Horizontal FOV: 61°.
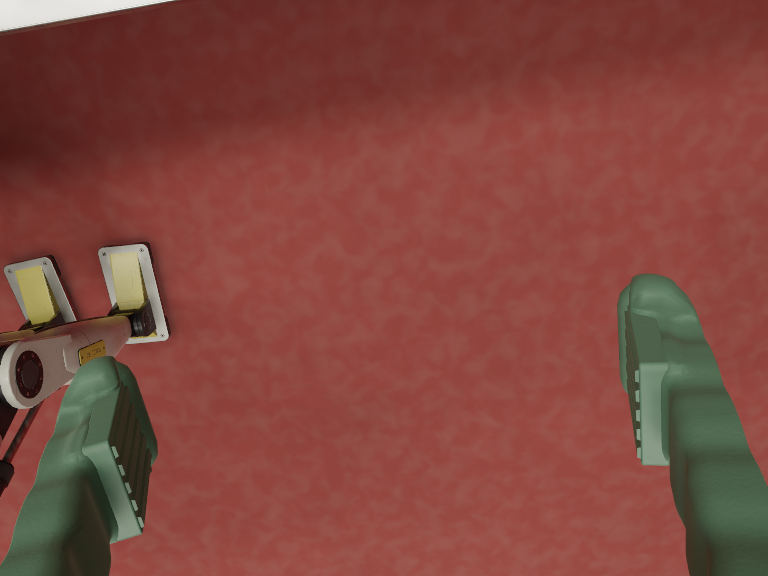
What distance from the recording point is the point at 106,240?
4.524 ft

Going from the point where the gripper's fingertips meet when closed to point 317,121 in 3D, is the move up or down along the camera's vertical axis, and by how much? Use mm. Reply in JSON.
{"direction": "up", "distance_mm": 351}

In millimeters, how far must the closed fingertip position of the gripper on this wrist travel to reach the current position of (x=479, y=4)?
1197

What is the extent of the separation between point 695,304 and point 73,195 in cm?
134.9

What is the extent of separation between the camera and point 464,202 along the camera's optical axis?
1.358 m

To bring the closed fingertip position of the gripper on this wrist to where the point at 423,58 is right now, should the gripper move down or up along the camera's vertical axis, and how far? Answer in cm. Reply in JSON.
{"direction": "up", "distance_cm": 46.2}

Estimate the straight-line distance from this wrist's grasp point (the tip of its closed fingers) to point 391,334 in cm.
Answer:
129.2

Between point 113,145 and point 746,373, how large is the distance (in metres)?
1.473

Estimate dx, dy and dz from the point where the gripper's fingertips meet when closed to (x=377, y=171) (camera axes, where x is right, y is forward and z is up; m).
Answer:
(-0.012, 1.157, 0.259)

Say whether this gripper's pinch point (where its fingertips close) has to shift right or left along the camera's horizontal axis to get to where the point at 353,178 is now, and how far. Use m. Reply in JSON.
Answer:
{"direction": "left", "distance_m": 0.061}

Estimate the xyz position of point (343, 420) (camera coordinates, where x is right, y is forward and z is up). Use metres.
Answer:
(-0.096, 1.543, -0.312)

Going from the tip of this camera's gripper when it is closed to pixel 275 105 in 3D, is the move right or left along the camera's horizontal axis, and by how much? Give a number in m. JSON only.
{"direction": "left", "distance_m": 0.211}

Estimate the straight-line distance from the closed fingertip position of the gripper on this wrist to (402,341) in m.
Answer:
1.300

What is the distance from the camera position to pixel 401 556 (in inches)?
66.58

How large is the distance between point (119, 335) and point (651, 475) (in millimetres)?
1271

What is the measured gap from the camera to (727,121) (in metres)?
1.305

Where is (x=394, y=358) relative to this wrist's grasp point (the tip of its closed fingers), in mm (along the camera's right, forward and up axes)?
(25, 1310, -139)

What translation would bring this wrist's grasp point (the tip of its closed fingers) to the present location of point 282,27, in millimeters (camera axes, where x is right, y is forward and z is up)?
(-190, 1058, 513)

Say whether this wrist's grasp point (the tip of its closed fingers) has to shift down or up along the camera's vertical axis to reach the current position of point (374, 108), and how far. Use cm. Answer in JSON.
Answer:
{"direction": "up", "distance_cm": 37.5}

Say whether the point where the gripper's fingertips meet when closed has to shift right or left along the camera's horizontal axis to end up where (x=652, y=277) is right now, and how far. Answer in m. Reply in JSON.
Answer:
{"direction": "right", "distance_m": 0.066}
